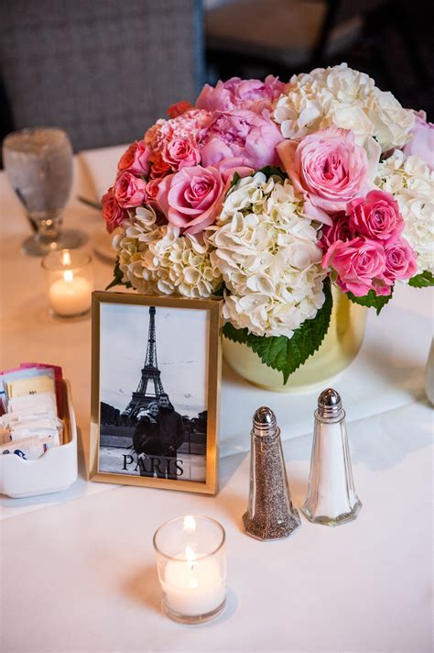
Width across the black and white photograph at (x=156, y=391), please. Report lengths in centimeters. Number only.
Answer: 9.5
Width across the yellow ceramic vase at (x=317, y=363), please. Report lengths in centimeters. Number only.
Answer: 11.4
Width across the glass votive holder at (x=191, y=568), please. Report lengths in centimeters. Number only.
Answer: 4.9
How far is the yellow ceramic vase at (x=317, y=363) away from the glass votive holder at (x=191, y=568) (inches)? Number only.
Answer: 9.9
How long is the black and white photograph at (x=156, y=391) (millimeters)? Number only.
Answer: 150
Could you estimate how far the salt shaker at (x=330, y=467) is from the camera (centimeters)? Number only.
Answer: 88.8
